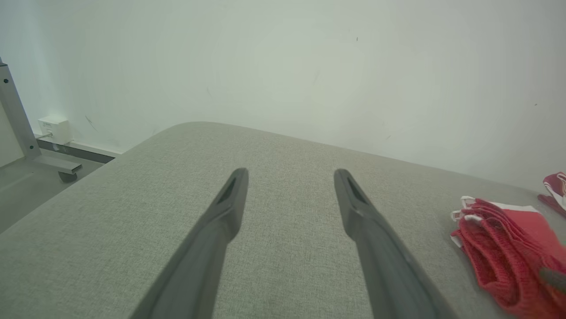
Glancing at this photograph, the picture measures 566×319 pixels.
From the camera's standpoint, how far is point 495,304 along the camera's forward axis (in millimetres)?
210

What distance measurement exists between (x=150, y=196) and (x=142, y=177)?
0.052 m

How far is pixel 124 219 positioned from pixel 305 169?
25.8cm

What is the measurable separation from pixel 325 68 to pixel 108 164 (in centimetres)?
53.8

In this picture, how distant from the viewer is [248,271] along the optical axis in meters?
0.208

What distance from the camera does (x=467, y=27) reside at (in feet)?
1.698

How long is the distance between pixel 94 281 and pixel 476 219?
401 millimetres

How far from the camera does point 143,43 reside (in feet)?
2.035

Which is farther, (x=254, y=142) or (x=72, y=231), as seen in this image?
(x=254, y=142)

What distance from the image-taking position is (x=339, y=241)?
247mm

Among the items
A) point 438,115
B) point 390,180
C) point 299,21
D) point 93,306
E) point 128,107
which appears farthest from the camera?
point 128,107

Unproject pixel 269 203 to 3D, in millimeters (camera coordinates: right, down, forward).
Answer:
(-16, 66, 283)

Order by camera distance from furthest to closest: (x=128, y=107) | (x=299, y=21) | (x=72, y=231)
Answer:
(x=128, y=107) → (x=299, y=21) → (x=72, y=231)

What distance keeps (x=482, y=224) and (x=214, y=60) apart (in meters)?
0.671

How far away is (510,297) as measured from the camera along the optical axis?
0.195 metres

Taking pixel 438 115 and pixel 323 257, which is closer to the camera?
pixel 323 257

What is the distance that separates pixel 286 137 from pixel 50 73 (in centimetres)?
87.7

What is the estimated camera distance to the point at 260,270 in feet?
0.689

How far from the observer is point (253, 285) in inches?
7.81

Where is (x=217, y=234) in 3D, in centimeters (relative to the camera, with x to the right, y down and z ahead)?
(-2.2, 2.8, 7.3)

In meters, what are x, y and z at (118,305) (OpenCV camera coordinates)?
(-0.136, 0.127, 0.169)

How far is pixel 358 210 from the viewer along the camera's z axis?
0.080 metres

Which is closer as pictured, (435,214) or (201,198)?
(201,198)
